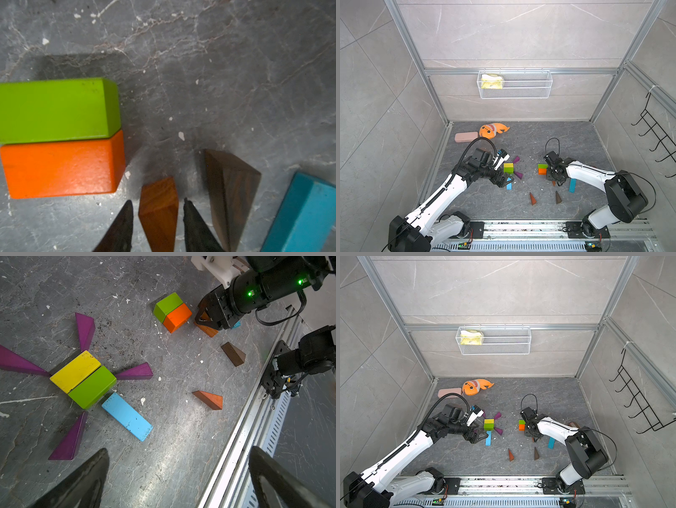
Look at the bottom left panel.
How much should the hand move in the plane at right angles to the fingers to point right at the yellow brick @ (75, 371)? left by 0.149 m, up by 0.003 m
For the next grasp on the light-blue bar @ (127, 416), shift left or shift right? left
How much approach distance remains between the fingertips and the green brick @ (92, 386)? about 0.118 m
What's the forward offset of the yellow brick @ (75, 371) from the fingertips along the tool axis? about 0.123 m
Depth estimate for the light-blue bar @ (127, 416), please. about 0.230 m
